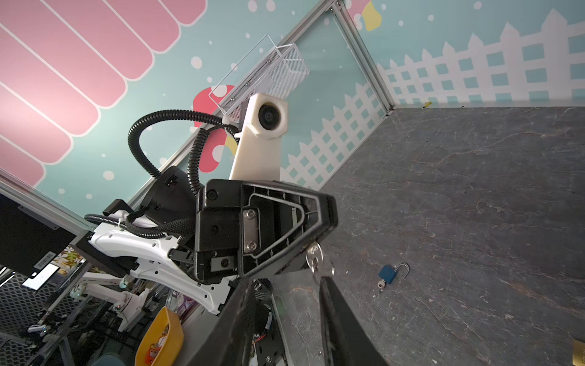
### how far away is the key at pixel (314, 255) from the camera in this shot
123mm, roughly.

### Distance of the key at pixel (314, 255) relative to point (97, 67)?
My estimate is 745mm.

### Find the distance between point (489, 53) and the camera.
Roughly 457mm.

### how far away is point (385, 118) from the camera in this shot
Close to 772mm.

